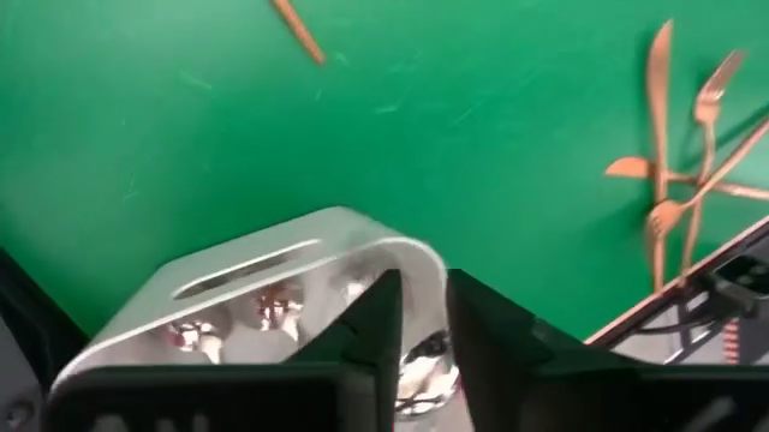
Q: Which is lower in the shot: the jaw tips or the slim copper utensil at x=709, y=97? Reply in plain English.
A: The jaw tips are lower in the shot.
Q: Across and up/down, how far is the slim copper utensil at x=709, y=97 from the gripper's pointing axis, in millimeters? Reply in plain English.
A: Aligning the claw with the slim copper utensil at x=709, y=97 in the tool frame takes 237 mm to the right and 43 mm up.
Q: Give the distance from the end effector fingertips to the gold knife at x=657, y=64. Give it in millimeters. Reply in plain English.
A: Distance from the claw tips to the gold knife at x=657, y=64 is estimated at 274 mm.
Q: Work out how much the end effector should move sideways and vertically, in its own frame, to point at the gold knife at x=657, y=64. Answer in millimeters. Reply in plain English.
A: The alignment correction needed for the gold knife at x=657, y=64 in the tool frame is 179 mm to the right and 66 mm up.
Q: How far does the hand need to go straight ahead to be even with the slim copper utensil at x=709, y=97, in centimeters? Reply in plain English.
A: Moving straight along its axis, the tool tip reaches the level of the slim copper utensil at x=709, y=97 after 21.6 cm.
